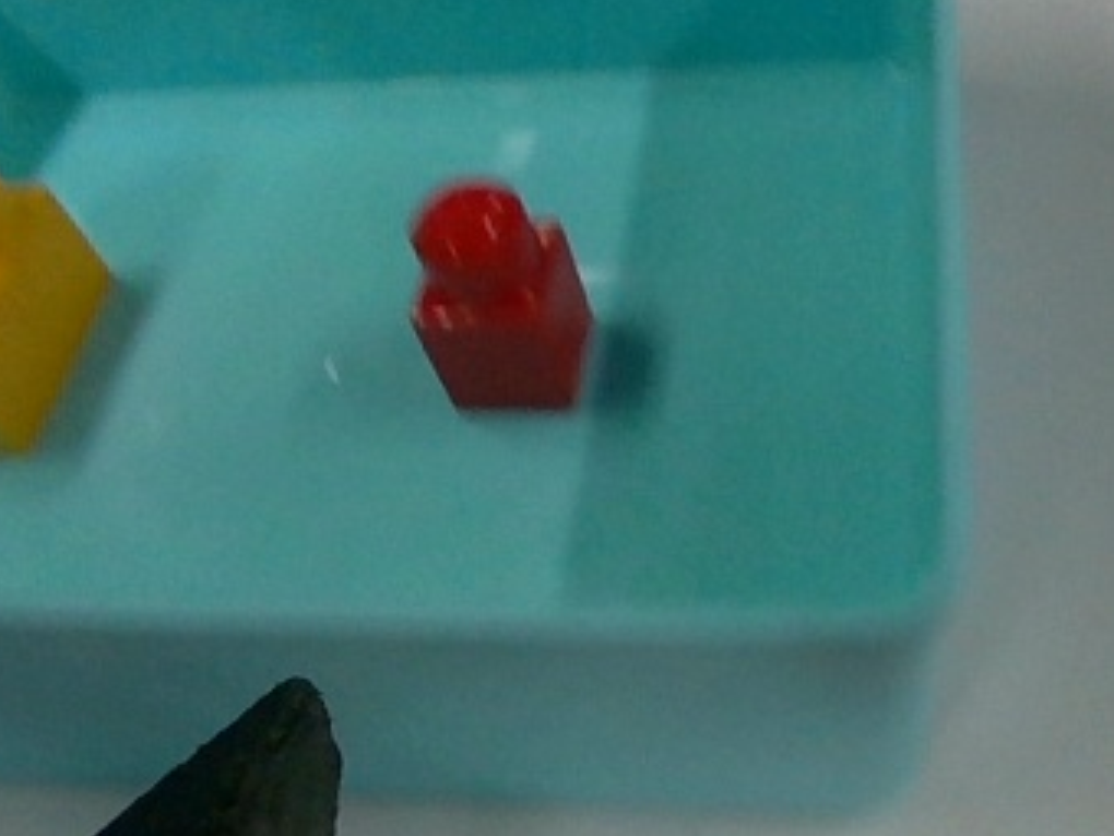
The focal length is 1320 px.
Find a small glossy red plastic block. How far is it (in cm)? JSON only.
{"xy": [499, 316], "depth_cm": 29.8}
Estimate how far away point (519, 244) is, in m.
0.293
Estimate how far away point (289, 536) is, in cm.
31.1
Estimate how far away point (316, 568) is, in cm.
30.5
